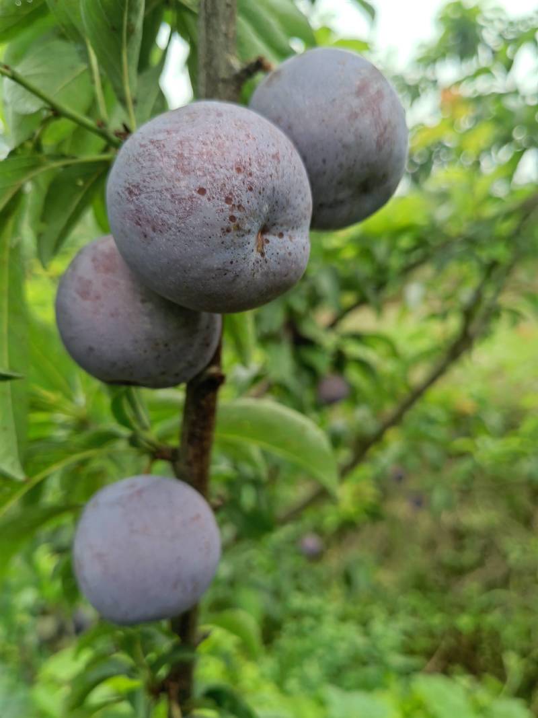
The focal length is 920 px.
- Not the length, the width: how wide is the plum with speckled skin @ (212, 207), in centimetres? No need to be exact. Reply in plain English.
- The plum with speckled skin @ (212, 207) is roughly 5 centimetres across.
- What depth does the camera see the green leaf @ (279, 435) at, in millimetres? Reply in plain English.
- From the viewpoint of this photo, the green leaf @ (279, 435) is 328 millimetres away.
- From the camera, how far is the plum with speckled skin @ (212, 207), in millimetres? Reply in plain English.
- The plum with speckled skin @ (212, 207) appears at a camera distance of 213 millimetres.
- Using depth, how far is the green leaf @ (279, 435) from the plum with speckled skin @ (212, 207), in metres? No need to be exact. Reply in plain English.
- The distance separating the green leaf @ (279, 435) and the plum with speckled skin @ (212, 207) is roughly 0.13 metres.
